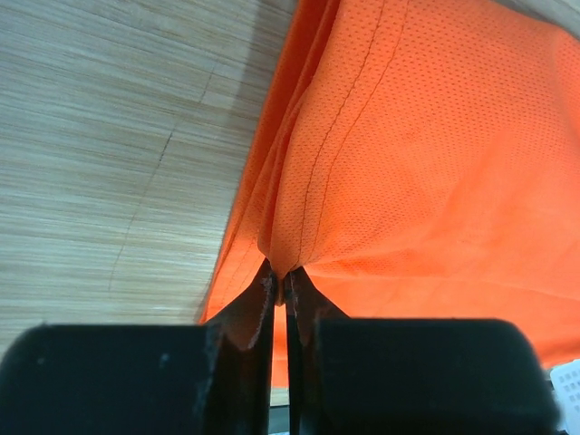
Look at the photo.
Please tell me whether the surface at (332, 214) or the surface at (393, 82) is farther from the camera.
Answer: The surface at (332, 214)
Check: the surface at (430, 322) nearer than 60 millimetres to camera? Reply YES or NO.
Answer: YES
Relative to the camera, is the surface at (566, 65) farther off than the surface at (482, 262)? Reply YES or NO.
Answer: NO
What is the distance between the camera and the surface at (402, 141)? A rough figure will do.
Answer: Approx. 136 millimetres
Find the distance between the surface at (266, 153) and the camera. A rough figure will do.
Answer: Approx. 131 millimetres
Distance from the surface at (266, 153) to the surface at (332, 214)? A rough figure will do.
Answer: Approx. 38 millimetres
What is the true 3D distance from the surface at (393, 82) to the surface at (430, 322)? A rough figure will do.
Answer: Approx. 103 millimetres
For the log: distance between the surface at (566, 65) and the surface at (402, 141)? A rough figure will do.
Answer: Approx. 62 millimetres
